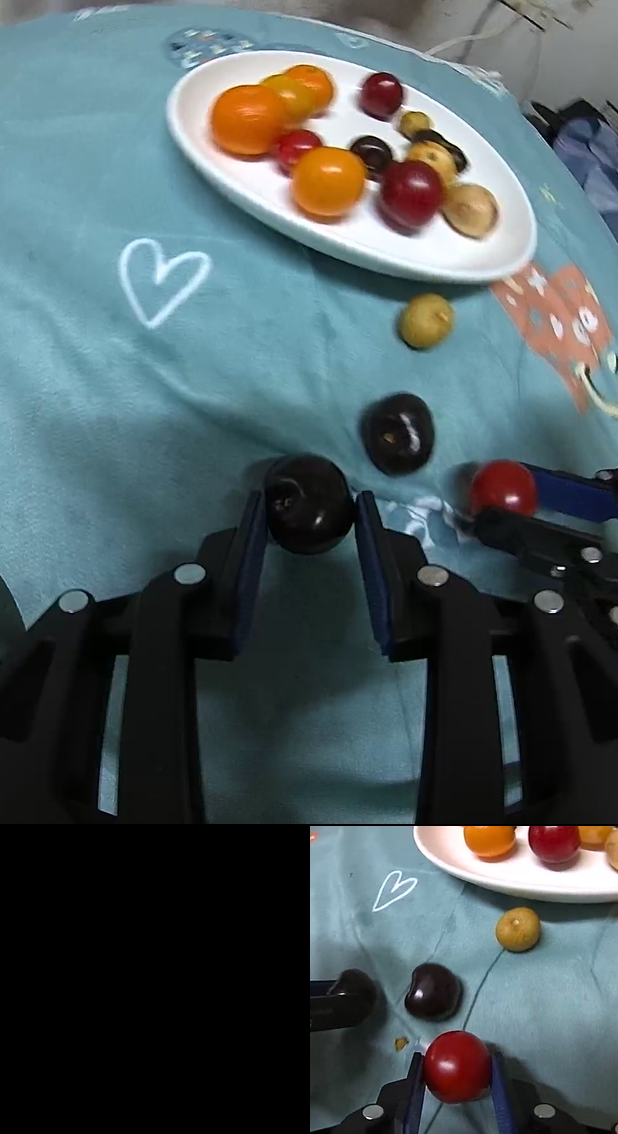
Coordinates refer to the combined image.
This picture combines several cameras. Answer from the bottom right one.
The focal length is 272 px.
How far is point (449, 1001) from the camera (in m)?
0.146
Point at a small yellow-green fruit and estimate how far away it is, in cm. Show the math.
Position in the image: (517, 930)
Edges: (494, 929), (540, 929)
Size in pixels = 540 - 494 = 46 px
Real size ≈ 2.7 cm
Depth = focal length × real size / size in pixels = 272 × 2.7 / 46 = 16.0 cm
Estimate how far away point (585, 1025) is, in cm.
13.1
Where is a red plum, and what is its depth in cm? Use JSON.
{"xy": [457, 1067], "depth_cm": 10.8}
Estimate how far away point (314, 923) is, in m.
0.244
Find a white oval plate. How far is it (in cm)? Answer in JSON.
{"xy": [560, 888], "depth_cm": 12.9}
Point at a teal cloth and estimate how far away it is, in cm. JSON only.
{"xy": [552, 991], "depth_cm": 14.4}
